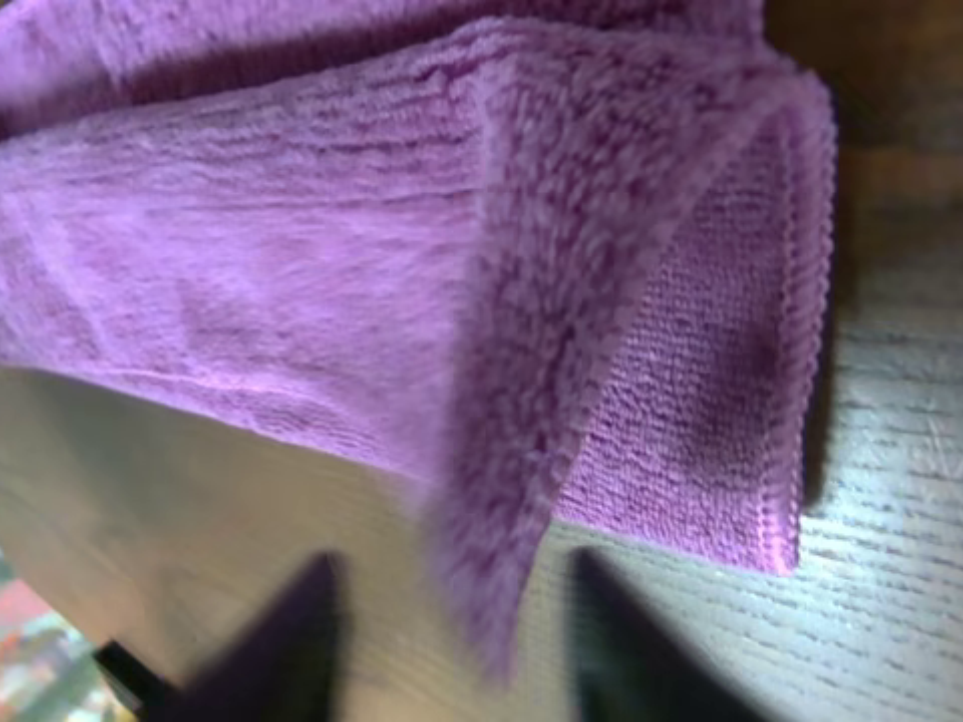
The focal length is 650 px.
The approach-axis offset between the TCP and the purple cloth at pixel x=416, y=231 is 0.040 m.
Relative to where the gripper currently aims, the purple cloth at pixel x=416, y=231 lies 0.005 m left and 0.044 m up.
